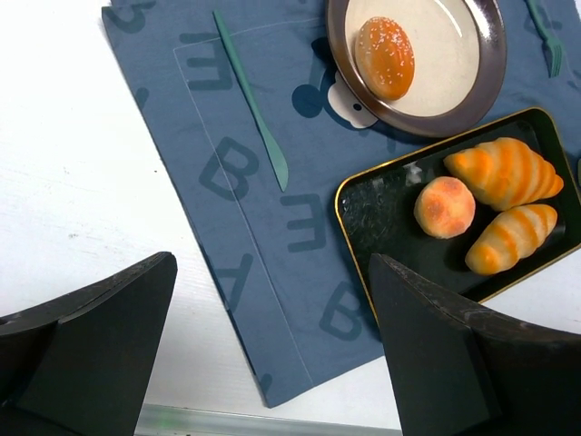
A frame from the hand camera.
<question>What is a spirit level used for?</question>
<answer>It is used to check whether a surface is perfectly horizontal or vertical.</answer>
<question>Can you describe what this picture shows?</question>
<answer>A gripper's dark jaws reach over a white table where a blue lettered mat holds a plate with a seeded bun, a dark tray of bread-like items and green utensils.</answer>
<question>How far into the scene is the green knife near x=254, y=109, counting from the camera, in cm? Just the number.</question>
<answer>35.3</answer>
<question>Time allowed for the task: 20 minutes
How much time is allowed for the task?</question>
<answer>The time allowed is 20 minutes.</answer>
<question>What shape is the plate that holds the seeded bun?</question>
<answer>The plate is round.</answer>
<question>Could you check which is nearer to the camera, point x=38, y=378 or the bread near x=384, y=56?</question>
<answer>point x=38, y=378</answer>
<question>If I'm looking through this camera, how far away is point x=507, y=137, in cm? Just the number.</question>
<answer>40.1</answer>
